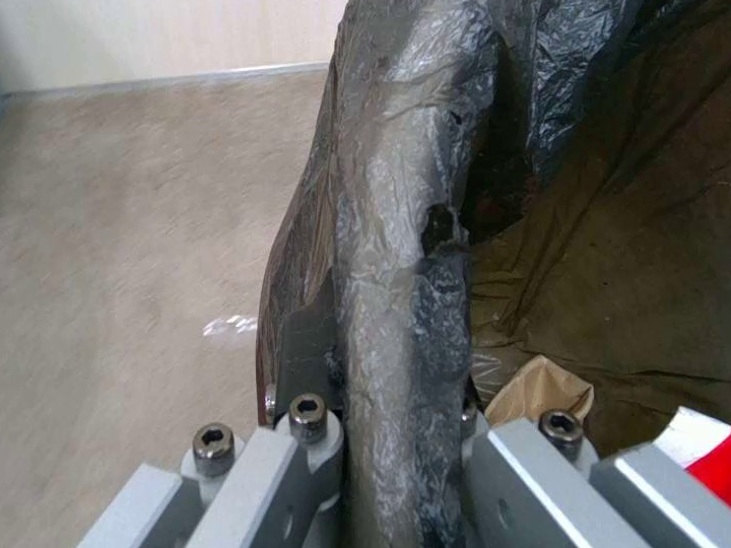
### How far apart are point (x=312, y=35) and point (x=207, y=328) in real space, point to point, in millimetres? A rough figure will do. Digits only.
463

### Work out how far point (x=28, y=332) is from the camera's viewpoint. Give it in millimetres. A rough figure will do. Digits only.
627

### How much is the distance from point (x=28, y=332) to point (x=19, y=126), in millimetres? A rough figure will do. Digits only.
370

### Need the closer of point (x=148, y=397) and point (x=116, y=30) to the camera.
point (x=148, y=397)

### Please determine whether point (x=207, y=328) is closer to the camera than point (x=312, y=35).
yep

